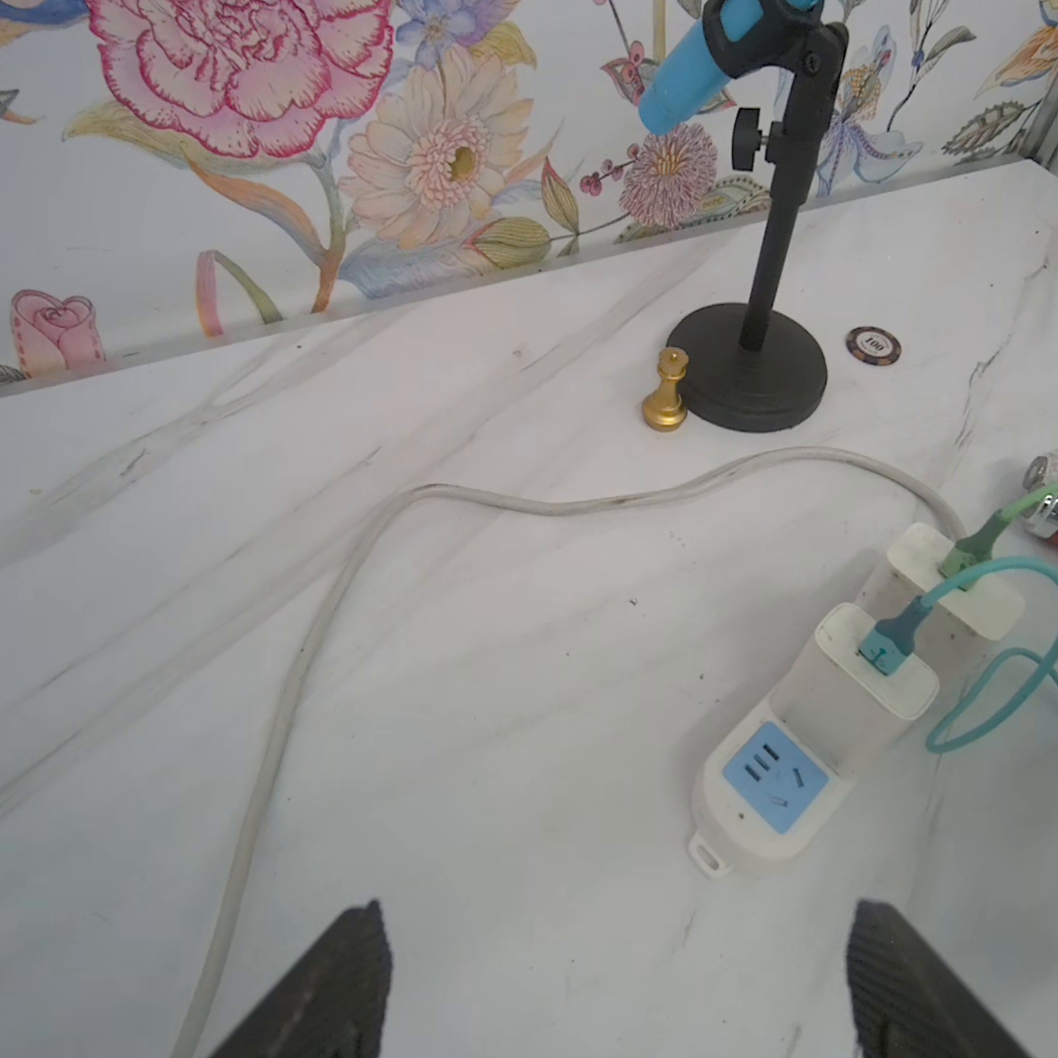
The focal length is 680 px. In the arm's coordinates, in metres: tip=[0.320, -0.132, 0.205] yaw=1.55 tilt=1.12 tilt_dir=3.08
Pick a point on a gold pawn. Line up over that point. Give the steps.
Gold pawn: at (662, 406)
Spot straight below the gripper: (581, 1051)
Offset right in the image ≈ 0.039 m
Offset up in the image ≈ 0.313 m
Image right, in the arm's axes = (cos(yaw), sin(yaw)) = (cos(1.55), sin(1.55)) = (0.021, 1.000)
Image up, in the arm's axes = (-sin(yaw), cos(yaw)) = (-1.000, 0.021)
Move = offset right × image right + offset up × image up = 0.039 × (0.021, 1.000) + 0.313 × (-1.000, 0.021) = (-0.312, 0.046) m
Target = tip + move = (0.320, -0.132) + (-0.312, 0.046) = (0.008, -0.086) m
Length of the move = √((-0.312)² + 0.046²) = 0.315 m
Lined up before moving (within 0.02 m)? 0.315 ≥ 0.02, so no
